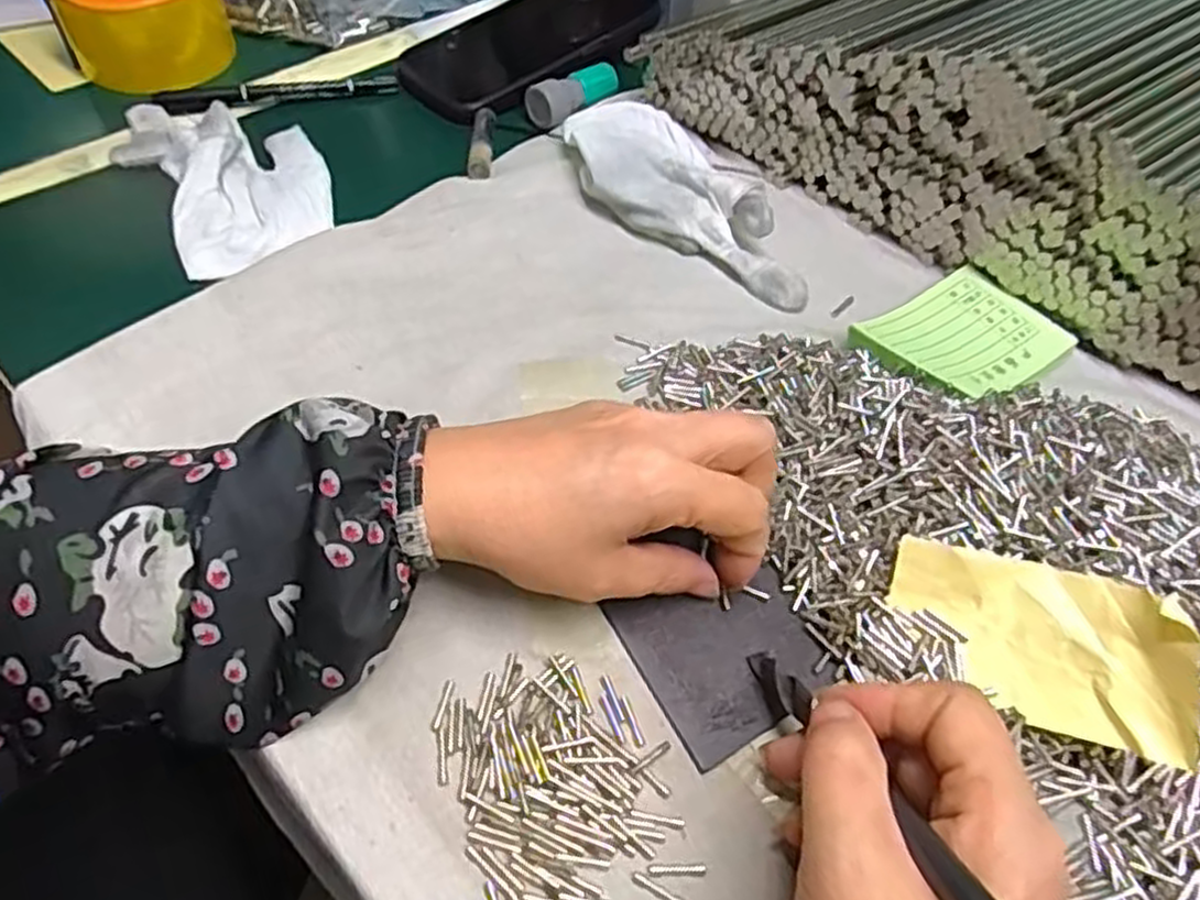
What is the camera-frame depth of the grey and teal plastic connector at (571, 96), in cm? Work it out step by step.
Opposite edges: (526, 113), (618, 78)
Real size across the line of sight ≈ 6.0 cm
Size in pixels = √((618 − 526)² + (113 − 78)²) = 98 px
Focal length ≈ 820 px
Depth = focal length × real size ÷ size in pixels = 820 × 6.0 ÷ 98 = 50.2 cm
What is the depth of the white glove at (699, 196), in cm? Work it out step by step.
Opposite edges: (567, 118), (809, 296)
Real size across the line of sight ≈ 15.9 cm
Size in pixels = √((809 − 567)² + (296 − 118)²) = 300 px
Depth = focal length × real size ÷ size in pixels = 820 × 15.9 ÷ 300 = 43.5 cm
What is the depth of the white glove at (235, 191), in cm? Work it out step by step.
Opposite edges: (113, 163), (326, 163)
Real size across the line of sight ≈ 11.4 cm
Size in pixels = 326 − 113 = 213 px
Depth = focal length × real size ÷ size in pixels = 820 × 11.4 ÷ 213 = 43.9 cm
